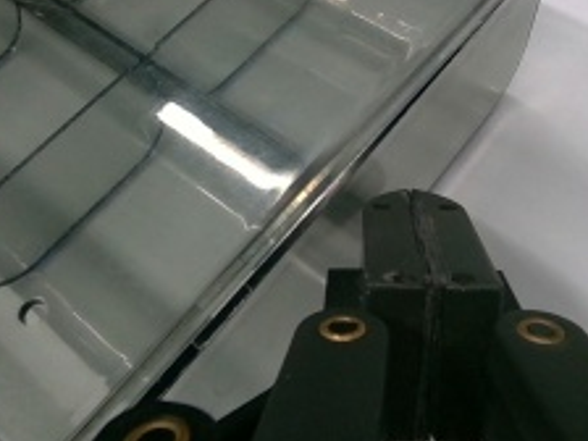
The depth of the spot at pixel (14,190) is 163 millimeters.
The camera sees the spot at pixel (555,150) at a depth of 129 millimeters.
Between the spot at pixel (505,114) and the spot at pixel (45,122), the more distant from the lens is the spot at pixel (45,122).
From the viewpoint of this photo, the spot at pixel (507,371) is 65 millimeters away.
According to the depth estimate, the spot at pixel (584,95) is 133 millimeters from the camera.
